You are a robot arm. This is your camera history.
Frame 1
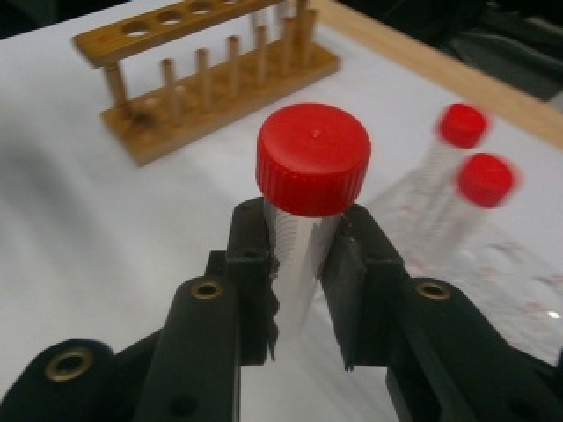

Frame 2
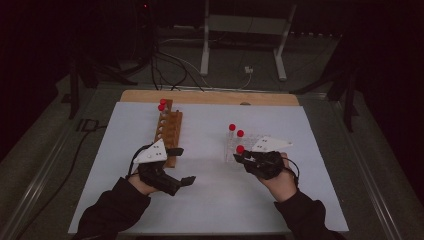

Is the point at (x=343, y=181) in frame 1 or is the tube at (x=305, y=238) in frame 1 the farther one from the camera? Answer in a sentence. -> The tube at (x=305, y=238) in frame 1 is more distant.
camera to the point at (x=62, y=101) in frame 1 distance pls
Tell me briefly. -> Estimated at 13.9 inches.
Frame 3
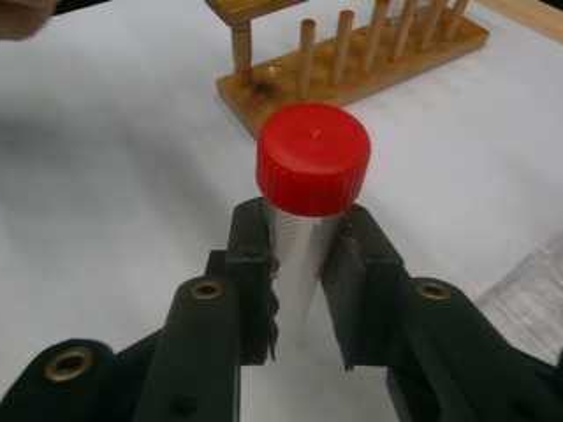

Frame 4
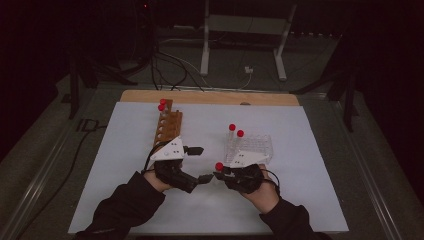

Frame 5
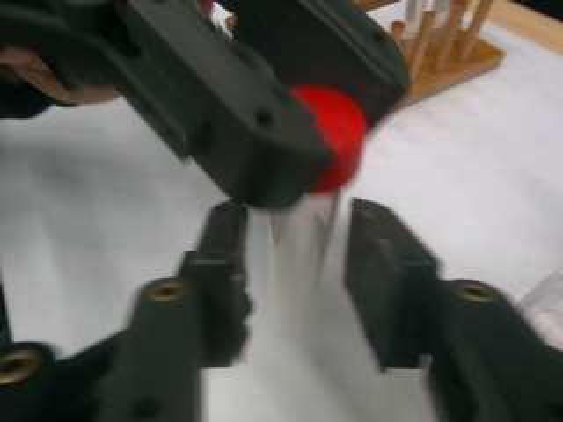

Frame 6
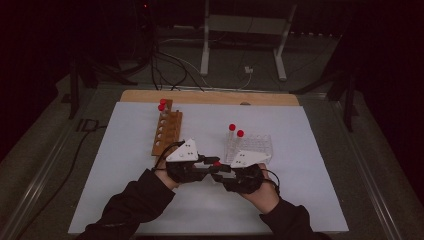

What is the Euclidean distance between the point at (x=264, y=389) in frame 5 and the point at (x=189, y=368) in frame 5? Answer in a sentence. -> It comes to 5.5 inches.
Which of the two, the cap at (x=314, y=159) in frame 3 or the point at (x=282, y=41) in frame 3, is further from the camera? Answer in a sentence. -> The point at (x=282, y=41) in frame 3 is the farther one.
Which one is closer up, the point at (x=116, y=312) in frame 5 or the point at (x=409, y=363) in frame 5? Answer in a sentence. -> The point at (x=409, y=363) in frame 5 is nearer the lens.
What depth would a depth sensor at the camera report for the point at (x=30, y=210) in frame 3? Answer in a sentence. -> The depth is 9.5 inches.
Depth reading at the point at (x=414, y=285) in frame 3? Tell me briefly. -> Roughly 2.9 inches.
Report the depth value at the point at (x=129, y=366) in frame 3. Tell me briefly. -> Maybe 2.5 inches.
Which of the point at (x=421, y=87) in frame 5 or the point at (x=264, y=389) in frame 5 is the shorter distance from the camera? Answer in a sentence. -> The point at (x=264, y=389) in frame 5 is nearer.
